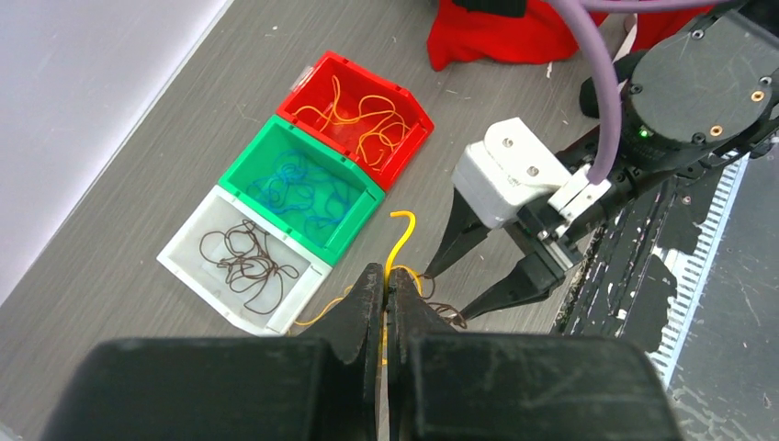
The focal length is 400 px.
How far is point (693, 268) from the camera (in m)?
0.492
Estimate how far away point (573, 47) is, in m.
0.586
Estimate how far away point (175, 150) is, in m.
0.631
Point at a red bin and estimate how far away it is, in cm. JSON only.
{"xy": [404, 156], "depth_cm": 54.1}
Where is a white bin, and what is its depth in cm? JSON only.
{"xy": [207, 294], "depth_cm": 47.7}
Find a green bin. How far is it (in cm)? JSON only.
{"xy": [354, 224], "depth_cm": 52.3}
